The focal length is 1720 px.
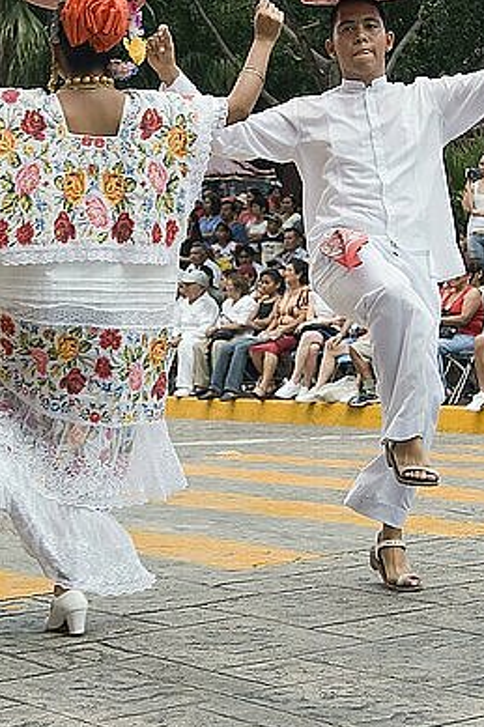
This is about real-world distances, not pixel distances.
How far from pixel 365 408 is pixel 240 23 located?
12991mm

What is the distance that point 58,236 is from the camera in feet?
16.4

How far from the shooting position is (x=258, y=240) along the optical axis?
19879 millimetres

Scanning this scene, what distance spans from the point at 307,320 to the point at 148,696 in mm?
11468

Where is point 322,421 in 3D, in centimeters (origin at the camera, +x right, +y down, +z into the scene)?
(70, 51, 1515)

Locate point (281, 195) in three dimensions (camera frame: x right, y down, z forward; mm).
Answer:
(520, -2226, 22785)

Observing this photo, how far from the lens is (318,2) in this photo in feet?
20.1

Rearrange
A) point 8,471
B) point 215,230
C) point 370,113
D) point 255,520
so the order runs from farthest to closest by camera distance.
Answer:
point 215,230
point 255,520
point 370,113
point 8,471

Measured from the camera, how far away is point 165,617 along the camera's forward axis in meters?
5.34

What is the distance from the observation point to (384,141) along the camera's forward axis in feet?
19.7

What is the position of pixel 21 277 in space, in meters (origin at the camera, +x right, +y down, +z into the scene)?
(-0.64, -0.25, 5.00)

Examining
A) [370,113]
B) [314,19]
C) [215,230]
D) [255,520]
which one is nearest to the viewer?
[370,113]

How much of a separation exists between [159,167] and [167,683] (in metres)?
1.58

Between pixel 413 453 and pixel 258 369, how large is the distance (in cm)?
1054

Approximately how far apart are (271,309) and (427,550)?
9777 mm

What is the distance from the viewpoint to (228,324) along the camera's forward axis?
1645cm

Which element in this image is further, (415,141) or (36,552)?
(415,141)

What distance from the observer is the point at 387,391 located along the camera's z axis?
5.91 meters

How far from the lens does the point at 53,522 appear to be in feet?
16.5

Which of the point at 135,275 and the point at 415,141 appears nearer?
the point at 135,275

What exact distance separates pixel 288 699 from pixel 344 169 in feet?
7.56

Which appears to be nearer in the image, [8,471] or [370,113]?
[8,471]

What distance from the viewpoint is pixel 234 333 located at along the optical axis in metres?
16.5
